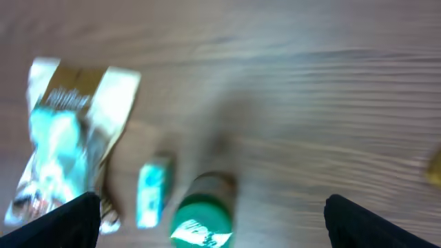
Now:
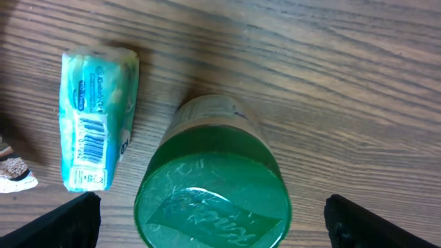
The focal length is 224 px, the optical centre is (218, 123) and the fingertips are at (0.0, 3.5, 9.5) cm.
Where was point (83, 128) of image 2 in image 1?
[148, 195]
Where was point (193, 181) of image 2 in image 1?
[192, 216]
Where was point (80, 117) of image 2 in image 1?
[148, 190]
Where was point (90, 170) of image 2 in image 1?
[149, 217]
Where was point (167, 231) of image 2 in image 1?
[180, 240]
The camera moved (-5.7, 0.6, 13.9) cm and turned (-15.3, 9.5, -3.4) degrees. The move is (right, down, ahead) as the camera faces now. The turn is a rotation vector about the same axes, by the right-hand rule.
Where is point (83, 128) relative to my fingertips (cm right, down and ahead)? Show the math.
Same point in image 1: (148, 195)
Lens distortion: small
With the camera's turn undone = (148, 195) rotated by (15.3, -9.5, 3.4) degrees = (106, 130)
Shift in x = 106 - 83 = 23 px
Pixels from centre = 106 - 218 = -112 px
Depth = (focal length × move right - pixels from centre × move ahead) / shift = (224 × (-5.7) - (-112) × 13.9) / 23 = (-1276.8 - (-1556.8)) / 23 = 280 / 23 = 12.2 cm
Right of the camera = (x - centre x) × depth / focal length = (83 - 218) × 12.2 / 224 = -7.4 cm
Down from the camera = (y - centre y) × depth / focal length = (128 - 123) × 12.2 / 224 = 0.3 cm
From the fingertips = (right, down, depth) - fingertips = (-7.4, 0.3, 12.2) - (0.0, 3.5, 9.5) = (-7.4, -3.2, 2.7) cm
Between the fingers? no
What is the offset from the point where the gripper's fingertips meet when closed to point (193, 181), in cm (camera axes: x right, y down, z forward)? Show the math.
Same point in image 1: (192, 216)
Lens distortion: small
With the camera's turn undone = (192, 216) rotated by (15.3, -9.5, 3.4) degrees = (153, 151)
Shift in x = 153 - 193 = -40 px
Pixels from centre = 153 - 218 = -65 px
Depth = (focal length × move right - pixels from centre × move ahead) / shift = (224 × (-5.7) - (-65) × 13.9) / (-40) = (-1276.8 - (-903.5)) / (-40) = -373.3 / (-40) = 9.3 cm
Right of the camera = (x - centre x) × depth / focal length = (193 - 218) × 9.3 / 224 = -1.0 cm
Down from the camera = (y - centre y) × depth / focal length = (181 - 123) × 9.3 / 224 = 2.4 cm
From the fingertips = (right, down, depth) - fingertips = (-1.0, 2.4, 9.3) - (0.0, 3.5, 9.5) = (-1.0, -1.1, -0.2) cm
Between the fingers? yes
